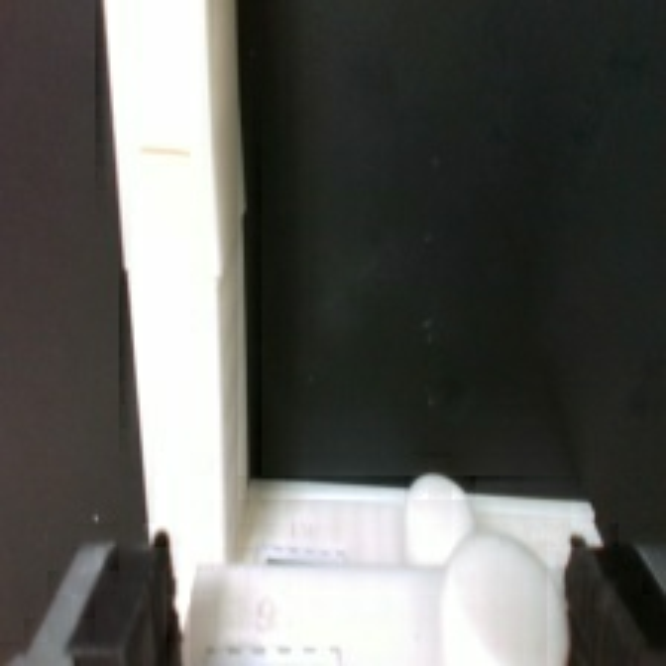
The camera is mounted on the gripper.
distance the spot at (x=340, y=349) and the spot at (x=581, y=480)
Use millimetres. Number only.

84

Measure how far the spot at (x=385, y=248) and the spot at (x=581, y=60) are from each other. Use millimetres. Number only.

58

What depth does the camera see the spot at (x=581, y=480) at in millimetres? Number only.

156

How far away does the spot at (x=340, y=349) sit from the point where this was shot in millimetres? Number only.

145

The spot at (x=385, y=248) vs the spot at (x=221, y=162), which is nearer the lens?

spot at (x=221, y=162)

